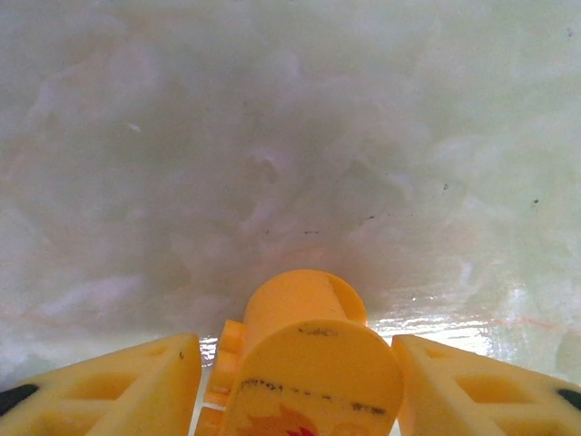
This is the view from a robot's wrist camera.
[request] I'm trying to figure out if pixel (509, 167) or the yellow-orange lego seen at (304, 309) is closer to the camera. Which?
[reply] Measured from the camera, the closer of pixel (509, 167) and the yellow-orange lego seen at (304, 309) is the yellow-orange lego seen at (304, 309).
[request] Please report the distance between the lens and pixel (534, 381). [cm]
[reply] Seen from the camera, pixel (534, 381) lies at a depth of 6.6 centimetres.
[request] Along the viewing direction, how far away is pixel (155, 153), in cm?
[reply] From the lens, pixel (155, 153) is about 9.6 centimetres away.
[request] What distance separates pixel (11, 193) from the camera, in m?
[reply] Pixel (11, 193) is at a depth of 0.095 metres.
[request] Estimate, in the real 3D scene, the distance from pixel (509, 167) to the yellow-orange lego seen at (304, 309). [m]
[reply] Measured point to point, pixel (509, 167) and the yellow-orange lego seen at (304, 309) are 0.075 metres apart.
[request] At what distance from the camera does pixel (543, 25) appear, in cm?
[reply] Pixel (543, 25) sits 9.6 centimetres from the camera.
